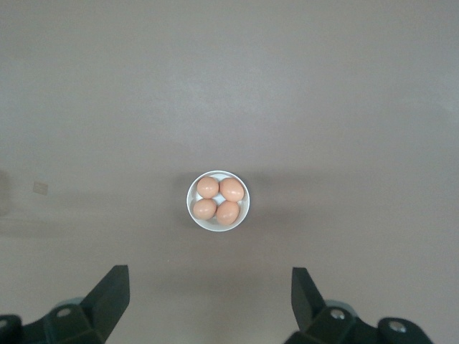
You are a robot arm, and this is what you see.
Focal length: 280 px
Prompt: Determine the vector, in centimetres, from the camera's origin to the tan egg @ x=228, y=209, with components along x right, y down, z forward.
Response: -0.5, 7.0, 53.0

